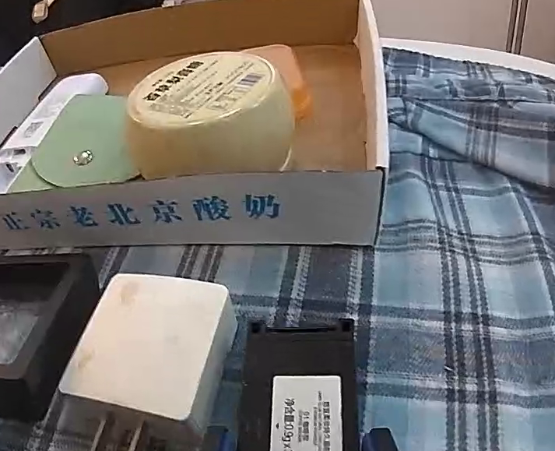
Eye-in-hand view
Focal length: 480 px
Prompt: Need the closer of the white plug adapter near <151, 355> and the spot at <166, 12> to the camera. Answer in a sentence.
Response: In the depth comparison of the white plug adapter near <151, 355> and the spot at <166, 12>, the closer one is the white plug adapter near <151, 355>.

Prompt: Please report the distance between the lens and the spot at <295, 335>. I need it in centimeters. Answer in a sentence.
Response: The spot at <295, 335> lies at roughly 13.9 centimeters from the camera.

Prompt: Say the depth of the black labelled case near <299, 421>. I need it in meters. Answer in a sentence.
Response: The black labelled case near <299, 421> has a depth from the camera of 0.119 meters.

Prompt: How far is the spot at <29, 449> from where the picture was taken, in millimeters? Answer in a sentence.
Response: The camera sees the spot at <29, 449> at a depth of 135 millimeters.

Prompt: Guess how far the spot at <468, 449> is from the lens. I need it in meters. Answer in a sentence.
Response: The spot at <468, 449> appears at a camera distance of 0.123 meters.

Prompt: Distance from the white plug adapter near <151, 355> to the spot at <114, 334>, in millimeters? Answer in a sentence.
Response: A straight line from the spot at <114, 334> to the white plug adapter near <151, 355> would be 16 millimeters long.

